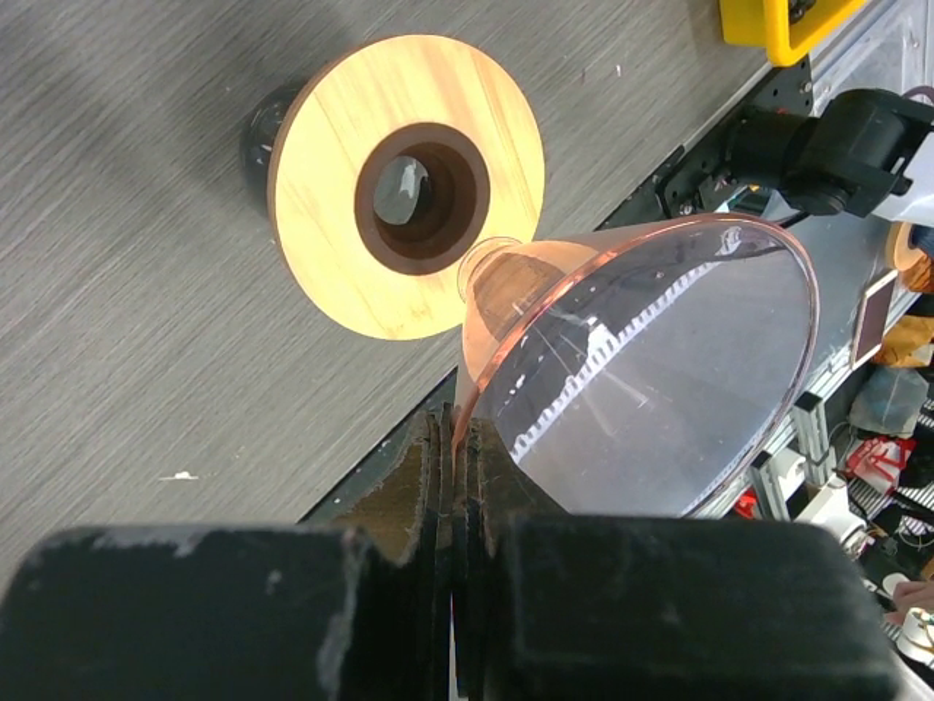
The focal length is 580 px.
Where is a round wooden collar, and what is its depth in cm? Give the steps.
Pixel: (429, 101)
Edge pixels: (307, 294), (499, 66)
Apparent size = √((499 − 307)² + (294 − 66)²) = 298 px
Real size ≈ 11.6 cm
Distance = focal length × real size ÷ apparent size = 580 × 11.6 ÷ 298 = 22.6 cm
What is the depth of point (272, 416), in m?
0.394
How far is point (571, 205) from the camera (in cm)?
45.8
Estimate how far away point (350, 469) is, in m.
0.450
